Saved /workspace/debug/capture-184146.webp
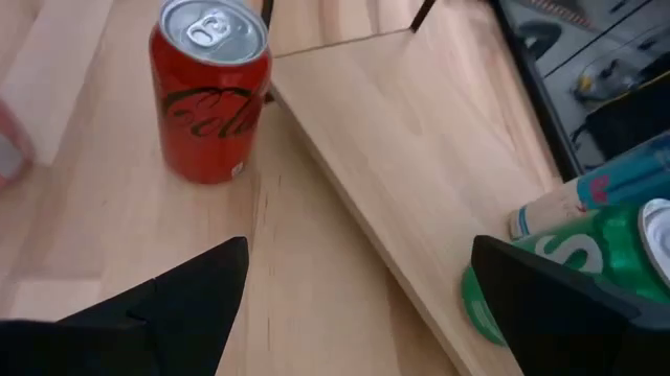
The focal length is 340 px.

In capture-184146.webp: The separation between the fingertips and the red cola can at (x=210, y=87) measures 4.8 inches.
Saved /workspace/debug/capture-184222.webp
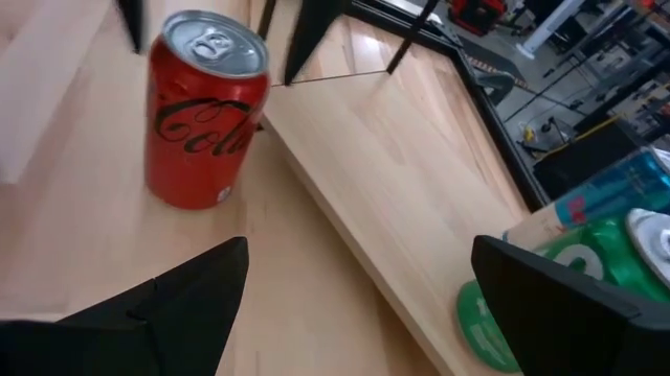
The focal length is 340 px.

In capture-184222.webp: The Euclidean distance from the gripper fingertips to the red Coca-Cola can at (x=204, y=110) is 4.7 inches.
